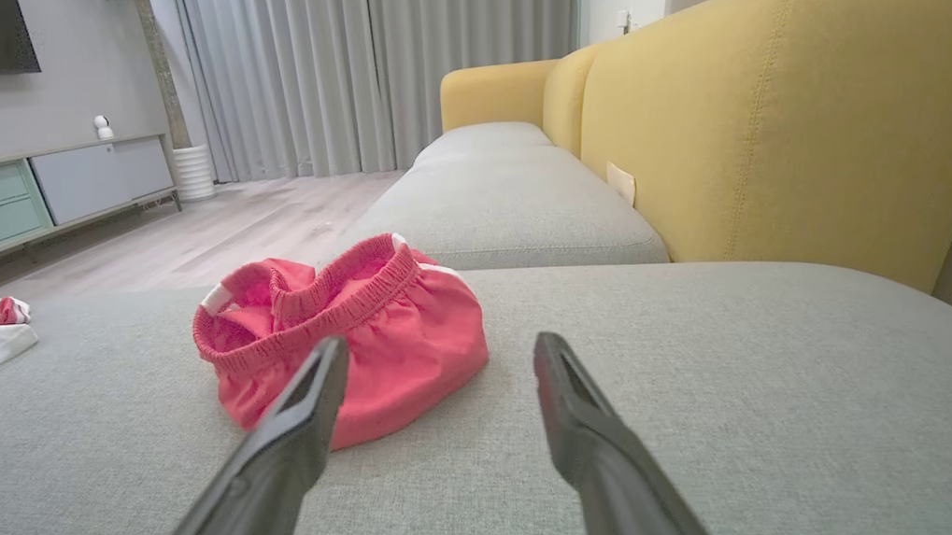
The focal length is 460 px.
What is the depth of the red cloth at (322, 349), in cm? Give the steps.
Real size ≈ 16.2 cm
Opposite edges: (217, 372), (481, 315)
Apparent size = √((481 - 217)² + (372 - 315)²) = 270 px
Distance = focal length · real size / apparent size = 460 · 16.2 / 270 = 27.6 cm
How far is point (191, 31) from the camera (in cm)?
361.0
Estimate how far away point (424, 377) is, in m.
0.258
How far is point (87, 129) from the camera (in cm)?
273.5
